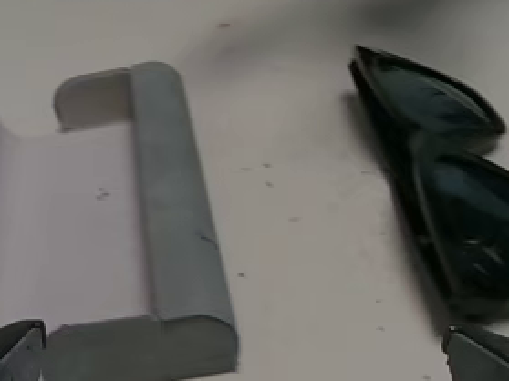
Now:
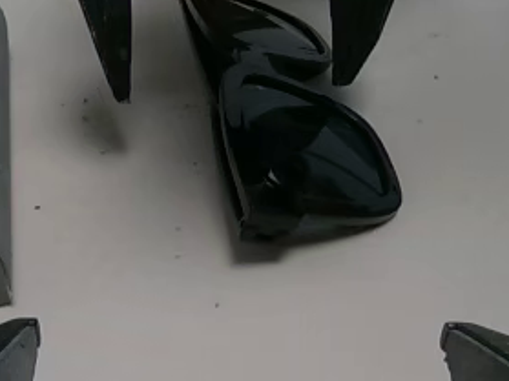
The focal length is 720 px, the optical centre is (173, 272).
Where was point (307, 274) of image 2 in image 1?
hidden
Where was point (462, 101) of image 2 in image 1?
out of view
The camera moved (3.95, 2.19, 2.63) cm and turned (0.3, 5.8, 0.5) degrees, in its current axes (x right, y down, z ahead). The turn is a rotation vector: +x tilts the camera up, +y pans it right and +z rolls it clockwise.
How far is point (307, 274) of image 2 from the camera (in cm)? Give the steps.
In image 1: hidden, so can't triangulate
Depth ~ 18.3 cm
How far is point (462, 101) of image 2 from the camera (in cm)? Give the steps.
In image 1: out of view, so can't triangulate
Depth ~ 23.6 cm
